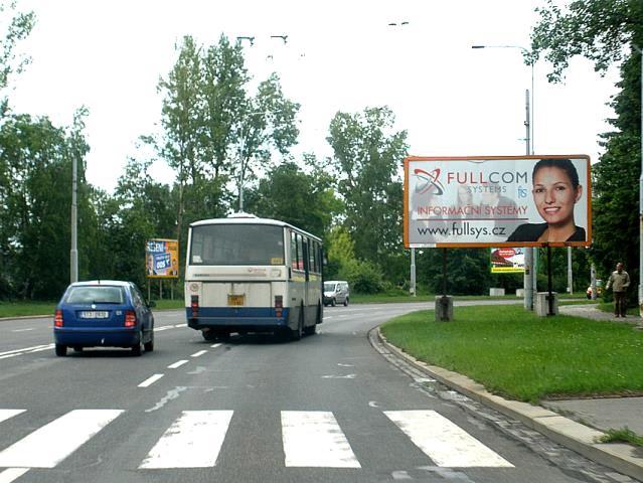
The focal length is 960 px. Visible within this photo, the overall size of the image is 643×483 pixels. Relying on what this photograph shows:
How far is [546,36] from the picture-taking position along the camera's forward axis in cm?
3031

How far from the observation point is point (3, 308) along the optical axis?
46.5m

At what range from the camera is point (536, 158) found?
30.2m

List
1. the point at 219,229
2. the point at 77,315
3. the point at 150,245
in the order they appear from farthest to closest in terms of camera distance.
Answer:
the point at 150,245
the point at 219,229
the point at 77,315

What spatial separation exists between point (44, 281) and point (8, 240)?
3.57 meters

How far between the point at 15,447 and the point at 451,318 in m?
24.1

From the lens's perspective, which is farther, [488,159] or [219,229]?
[488,159]

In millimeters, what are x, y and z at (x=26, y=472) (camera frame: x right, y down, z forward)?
(-2122, 1662, 6898)

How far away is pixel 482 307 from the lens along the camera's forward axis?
45281 millimetres

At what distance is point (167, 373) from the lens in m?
15.0

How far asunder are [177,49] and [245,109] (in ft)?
20.7

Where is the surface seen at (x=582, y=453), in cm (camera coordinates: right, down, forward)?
(212, 172, 780)

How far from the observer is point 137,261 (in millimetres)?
61500

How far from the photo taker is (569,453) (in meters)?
7.87

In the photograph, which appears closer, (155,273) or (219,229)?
(219,229)

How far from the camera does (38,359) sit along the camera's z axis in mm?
17578

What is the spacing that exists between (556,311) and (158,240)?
3015 centimetres

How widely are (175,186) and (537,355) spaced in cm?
5241

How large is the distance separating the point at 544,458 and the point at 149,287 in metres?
51.7

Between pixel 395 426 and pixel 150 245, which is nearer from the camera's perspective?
pixel 395 426

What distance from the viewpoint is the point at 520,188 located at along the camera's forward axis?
30234 mm

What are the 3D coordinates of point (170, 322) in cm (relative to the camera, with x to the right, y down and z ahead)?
(-567, 304, 3600)

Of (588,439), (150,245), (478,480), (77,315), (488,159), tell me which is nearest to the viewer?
(478,480)
